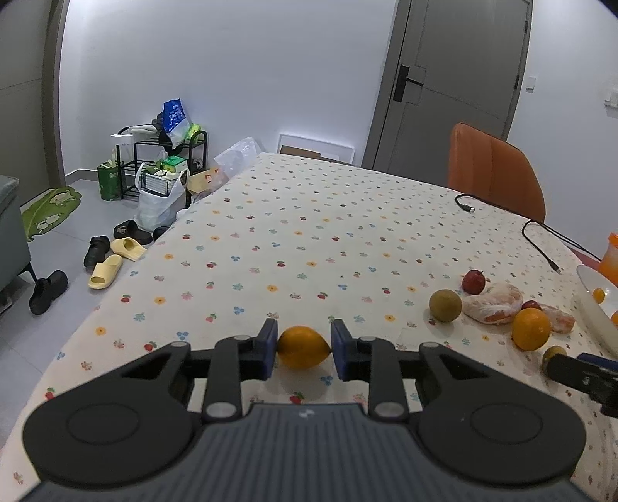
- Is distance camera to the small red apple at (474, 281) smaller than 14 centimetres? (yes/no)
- No.
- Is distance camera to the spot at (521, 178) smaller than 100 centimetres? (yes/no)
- Yes.
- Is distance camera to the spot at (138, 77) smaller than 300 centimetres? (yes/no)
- Yes.
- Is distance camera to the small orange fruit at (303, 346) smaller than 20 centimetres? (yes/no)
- Yes.
